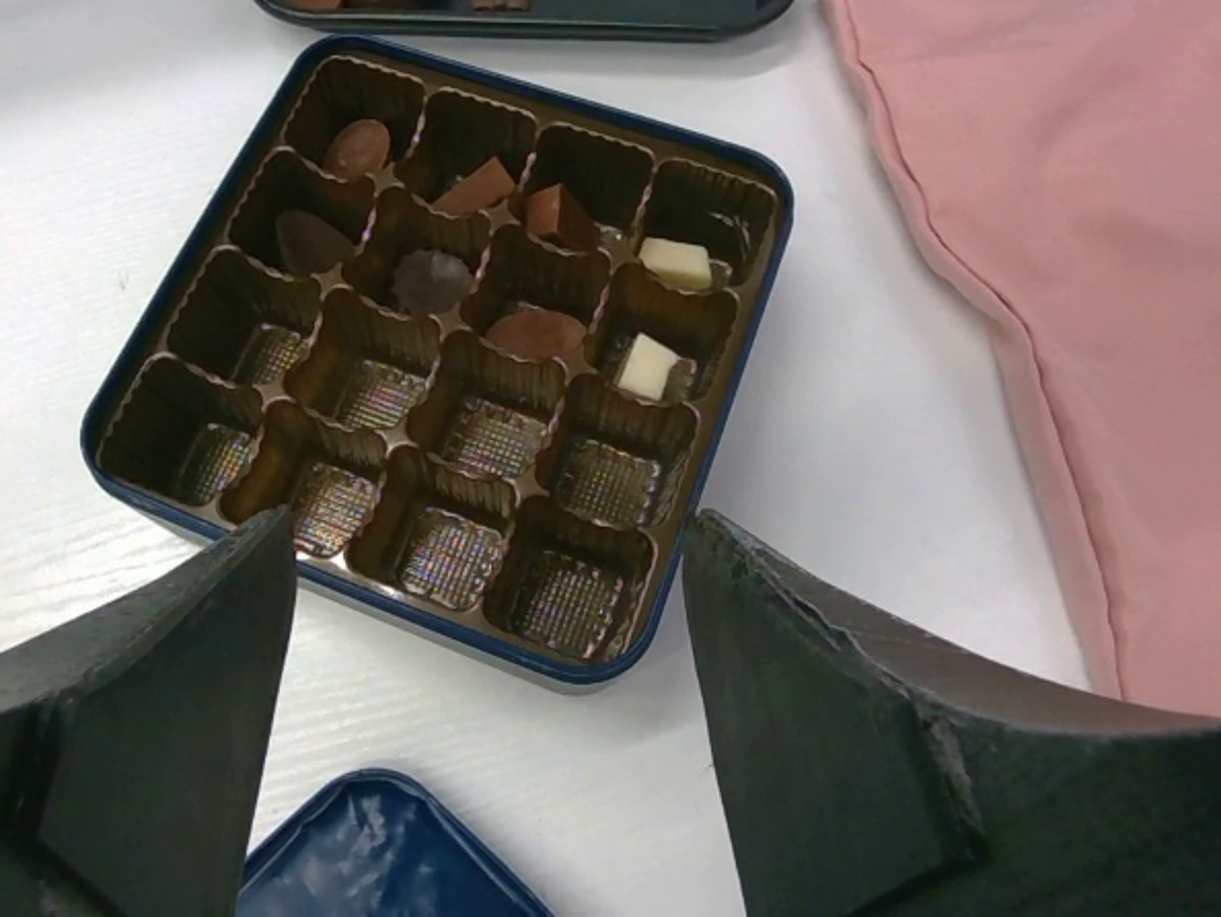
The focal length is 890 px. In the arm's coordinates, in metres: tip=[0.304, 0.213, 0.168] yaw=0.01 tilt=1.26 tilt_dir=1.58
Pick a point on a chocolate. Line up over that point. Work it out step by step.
Chocolate: at (490, 175)
Going straight down, the gripper lands at: (492, 623)
Error right in the picture ≈ -0.001 m
Error up in the picture ≈ 0.170 m
Picture right, in the arm's axes = (cos(yaw), sin(yaw)) = (cos(0.01), sin(0.01)) = (1.000, 0.010)
Picture up, in the arm's axes = (-sin(yaw), cos(yaw)) = (-0.010, 1.000)
Move = error right × picture right + error up × picture up = -0.001 × (1.000, 0.010) + 0.170 × (-0.010, 1.000) = (-0.003, 0.170) m
Goal = tip + move = (0.304, 0.213) + (-0.003, 0.170) = (0.301, 0.383) m
Distance to move = √((-0.003)² + 0.170²) = 0.170 m
Lined up already (within 0.02 m)? 0.170 ≥ 0.02, so no
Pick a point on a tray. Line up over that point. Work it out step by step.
Tray: at (484, 480)
Going straight down, the gripper lands at: (492, 623)
Error right in the picture ≈ -0.003 m
Error up in the picture ≈ 0.045 m
Picture right, in the arm's axes = (cos(yaw), sin(yaw)) = (cos(0.01), sin(0.01)) = (1.000, 0.010)
Picture up, in the arm's axes = (-sin(yaw), cos(yaw)) = (-0.010, 1.000)
Move = error right × picture right + error up × picture up = -0.003 × (1.000, 0.010) + 0.045 × (-0.010, 1.000) = (-0.003, 0.045) m
Goal = tip + move = (0.304, 0.213) + (-0.003, 0.045) = (0.301, 0.258) m
Distance to move = √((-0.003)² + 0.045²) = 0.045 m
Lined up already (within 0.02 m)? 0.045 ≥ 0.02, so no
